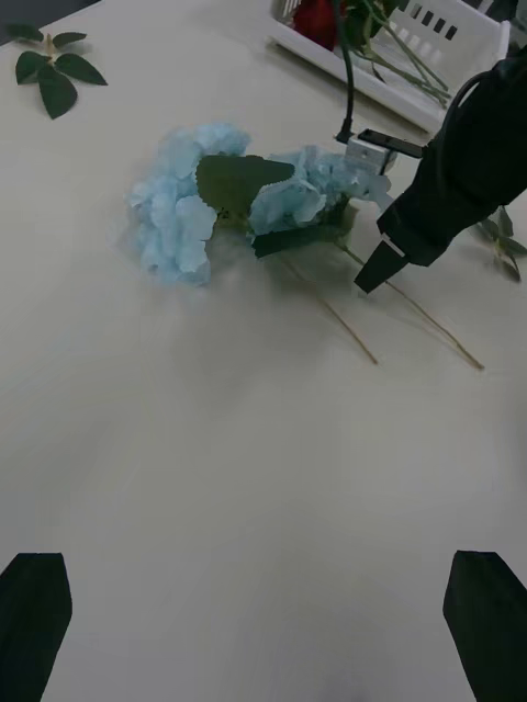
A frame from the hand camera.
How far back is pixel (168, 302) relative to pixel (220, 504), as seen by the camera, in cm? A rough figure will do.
7
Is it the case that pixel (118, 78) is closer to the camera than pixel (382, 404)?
No.
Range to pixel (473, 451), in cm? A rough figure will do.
41
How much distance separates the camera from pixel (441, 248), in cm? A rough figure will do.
38
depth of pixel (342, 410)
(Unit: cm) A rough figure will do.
39
